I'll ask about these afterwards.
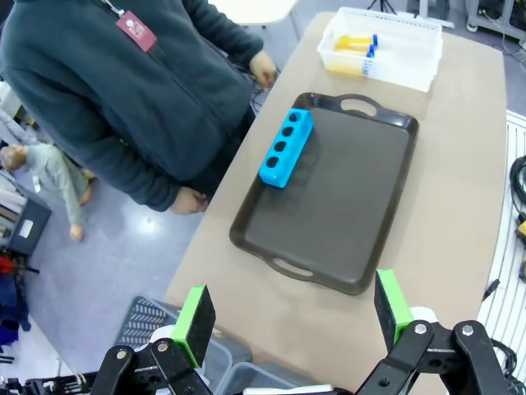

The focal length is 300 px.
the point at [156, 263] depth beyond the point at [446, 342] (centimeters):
162
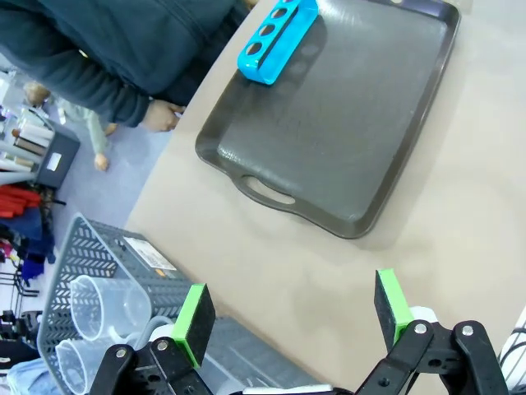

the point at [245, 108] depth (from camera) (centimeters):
45
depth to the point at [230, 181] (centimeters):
44
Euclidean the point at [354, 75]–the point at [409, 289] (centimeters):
29
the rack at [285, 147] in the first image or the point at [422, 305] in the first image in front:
point at [422, 305] in the first image
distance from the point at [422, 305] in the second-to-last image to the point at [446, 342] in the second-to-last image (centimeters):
46
